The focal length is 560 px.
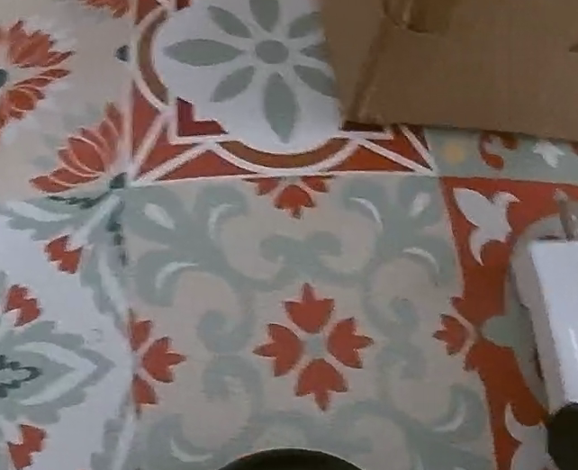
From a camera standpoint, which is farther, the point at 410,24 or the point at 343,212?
the point at 343,212

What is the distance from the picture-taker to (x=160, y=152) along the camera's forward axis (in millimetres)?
157

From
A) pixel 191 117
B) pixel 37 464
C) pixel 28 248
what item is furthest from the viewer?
pixel 191 117

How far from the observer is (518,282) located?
15.5cm

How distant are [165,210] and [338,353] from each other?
6.0 centimetres

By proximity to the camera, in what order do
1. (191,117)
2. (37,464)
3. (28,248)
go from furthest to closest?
(191,117)
(28,248)
(37,464)

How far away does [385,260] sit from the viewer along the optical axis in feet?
0.497

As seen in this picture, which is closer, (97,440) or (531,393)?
(97,440)

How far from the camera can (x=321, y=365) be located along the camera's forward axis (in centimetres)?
13.7

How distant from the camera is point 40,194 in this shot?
0.481ft

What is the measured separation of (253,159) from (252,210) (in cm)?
1.7

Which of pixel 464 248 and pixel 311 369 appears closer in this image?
pixel 311 369

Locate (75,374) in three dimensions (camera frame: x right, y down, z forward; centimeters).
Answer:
(-5.3, 3.3, 12.7)

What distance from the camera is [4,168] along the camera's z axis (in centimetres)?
14.8

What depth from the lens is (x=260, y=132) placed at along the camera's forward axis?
0.537 ft

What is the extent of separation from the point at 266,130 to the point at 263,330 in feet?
0.202

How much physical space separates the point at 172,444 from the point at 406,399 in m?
0.061

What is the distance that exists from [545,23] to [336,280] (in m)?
0.089

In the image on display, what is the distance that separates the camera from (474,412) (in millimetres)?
137

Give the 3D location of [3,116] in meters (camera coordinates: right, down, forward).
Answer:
(-0.088, -0.042, 0.156)

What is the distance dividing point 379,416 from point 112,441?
6.7cm

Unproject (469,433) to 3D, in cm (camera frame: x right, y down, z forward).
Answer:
(4.8, 5.1, 13.4)

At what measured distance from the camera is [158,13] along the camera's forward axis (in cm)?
18.1
